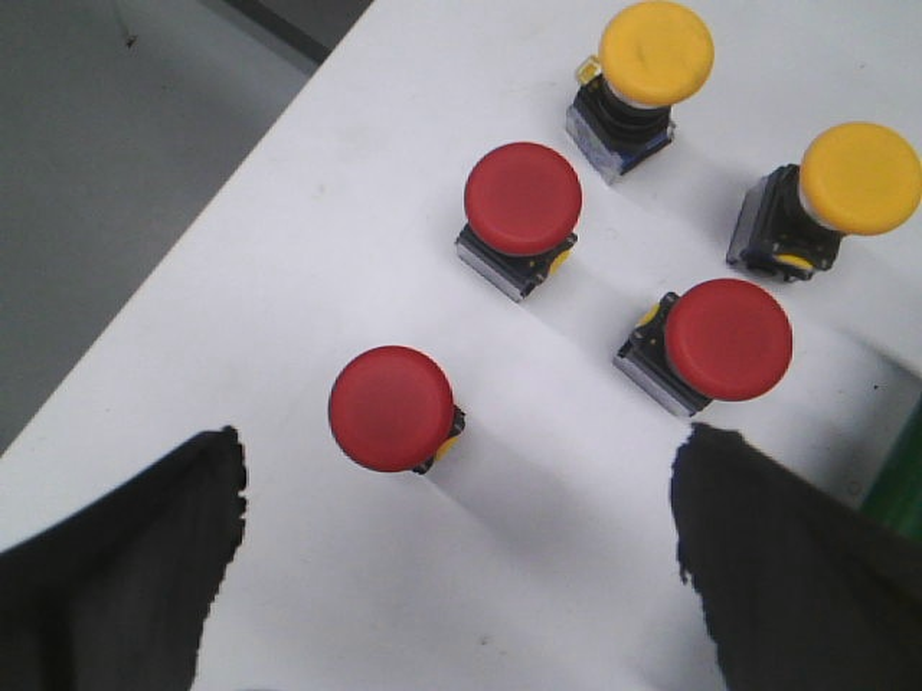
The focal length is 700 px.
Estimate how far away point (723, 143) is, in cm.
30.9
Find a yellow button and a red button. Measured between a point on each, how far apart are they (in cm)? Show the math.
Yellow button: at (859, 169), depth: about 22.8 cm
Red button: at (523, 193), depth: about 22.8 cm
Difference in the image plane: about 10.8 cm
Depth difference = 22.8 - 22.8 = 0.0 cm
Straight-line distance = sqrt(difference in the image plane^2 + depth difference^2) = sqrt(10.8^2 + 0.0^2) = 10.8 cm
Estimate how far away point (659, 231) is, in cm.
30.2
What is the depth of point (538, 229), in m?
0.225
